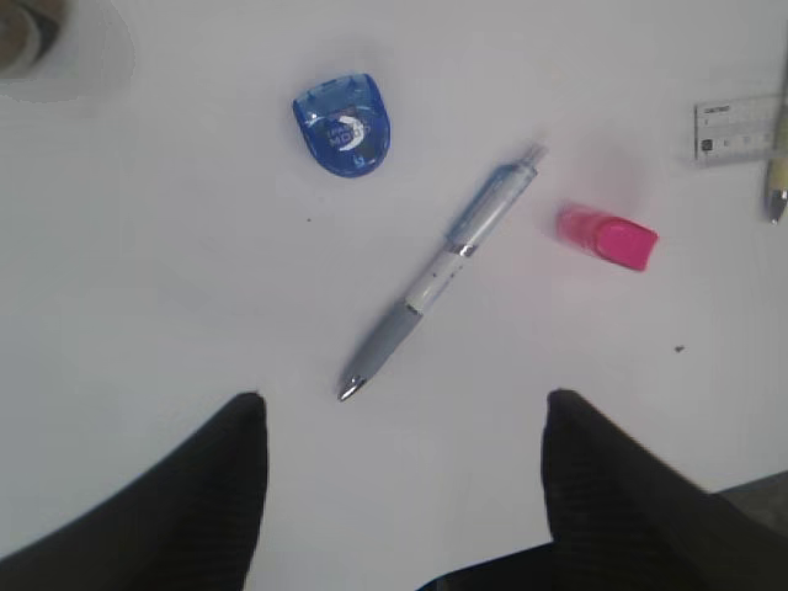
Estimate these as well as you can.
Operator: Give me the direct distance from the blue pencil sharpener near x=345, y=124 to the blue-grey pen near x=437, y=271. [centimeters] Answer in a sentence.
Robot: The Euclidean distance from the blue pencil sharpener near x=345, y=124 to the blue-grey pen near x=437, y=271 measures 7.8 centimeters.
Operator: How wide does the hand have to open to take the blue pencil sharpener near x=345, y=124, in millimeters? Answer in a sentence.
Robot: The real-world width of the blue pencil sharpener near x=345, y=124 is close to 36 millimeters.
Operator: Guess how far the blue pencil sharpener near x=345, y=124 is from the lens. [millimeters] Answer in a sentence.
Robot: The blue pencil sharpener near x=345, y=124 has a depth from the camera of 247 millimeters.
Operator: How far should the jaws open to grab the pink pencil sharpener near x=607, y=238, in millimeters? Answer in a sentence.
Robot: The breadth of the pink pencil sharpener near x=607, y=238 is about 19 millimeters.
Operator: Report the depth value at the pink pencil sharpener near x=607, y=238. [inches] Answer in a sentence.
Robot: In camera coordinates, the pink pencil sharpener near x=607, y=238 has a depth of 10.1 inches.
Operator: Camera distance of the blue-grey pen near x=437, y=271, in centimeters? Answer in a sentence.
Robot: The blue-grey pen near x=437, y=271 appears at a camera distance of 27.7 centimeters.
